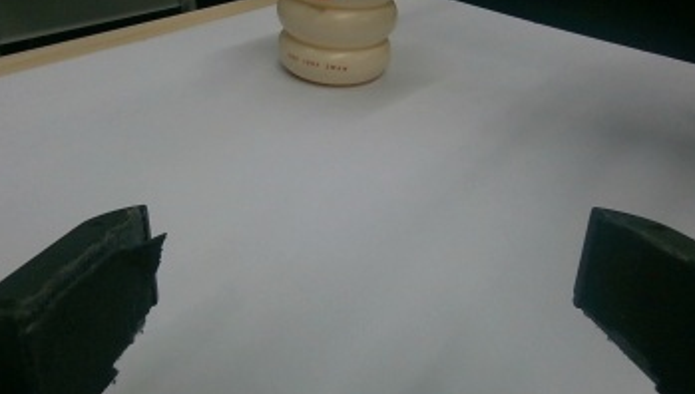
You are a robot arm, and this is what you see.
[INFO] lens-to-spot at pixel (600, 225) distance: 9 centimetres.
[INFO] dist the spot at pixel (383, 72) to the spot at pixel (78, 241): 37 centimetres.
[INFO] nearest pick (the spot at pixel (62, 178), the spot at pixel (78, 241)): The spot at pixel (78, 241).
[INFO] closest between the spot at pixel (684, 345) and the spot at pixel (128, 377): The spot at pixel (684, 345).
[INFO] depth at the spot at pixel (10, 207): 23 centimetres.
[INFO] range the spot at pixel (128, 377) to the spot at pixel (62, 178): 15 centimetres.
